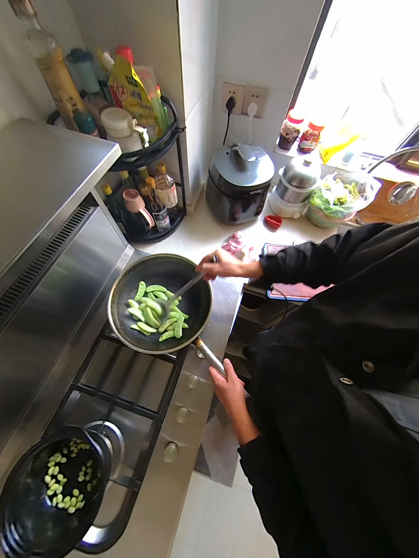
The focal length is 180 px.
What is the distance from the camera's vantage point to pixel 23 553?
0.37m

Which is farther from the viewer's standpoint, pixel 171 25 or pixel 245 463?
pixel 171 25

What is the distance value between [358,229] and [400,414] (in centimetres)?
30.4

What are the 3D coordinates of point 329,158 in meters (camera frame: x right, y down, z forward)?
(0.549, -0.552, 0.838)

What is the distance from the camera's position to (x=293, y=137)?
0.84 metres

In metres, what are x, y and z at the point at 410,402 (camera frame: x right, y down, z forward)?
(0.190, 0.117, 0.174)

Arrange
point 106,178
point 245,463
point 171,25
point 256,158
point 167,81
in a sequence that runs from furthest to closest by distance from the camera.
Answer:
point 256,158, point 106,178, point 167,81, point 171,25, point 245,463

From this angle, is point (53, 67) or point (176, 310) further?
point (176, 310)

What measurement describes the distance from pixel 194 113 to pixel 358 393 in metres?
0.93

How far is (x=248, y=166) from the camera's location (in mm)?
716

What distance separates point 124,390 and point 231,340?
85.3cm

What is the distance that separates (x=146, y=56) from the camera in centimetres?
49.8

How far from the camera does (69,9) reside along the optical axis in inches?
17.65

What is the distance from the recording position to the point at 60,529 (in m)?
0.42

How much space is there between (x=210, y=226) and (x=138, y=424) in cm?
87.6

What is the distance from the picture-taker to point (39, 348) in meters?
1.06

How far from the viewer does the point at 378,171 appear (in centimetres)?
83.7

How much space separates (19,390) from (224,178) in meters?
1.12

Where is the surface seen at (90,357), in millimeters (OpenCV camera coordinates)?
(-488, 322, 756)

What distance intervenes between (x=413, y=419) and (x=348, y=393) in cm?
4.9

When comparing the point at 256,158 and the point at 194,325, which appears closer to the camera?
the point at 194,325

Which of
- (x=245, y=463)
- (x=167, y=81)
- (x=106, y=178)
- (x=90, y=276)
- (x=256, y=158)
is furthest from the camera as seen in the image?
(x=90, y=276)

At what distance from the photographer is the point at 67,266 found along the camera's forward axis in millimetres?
756
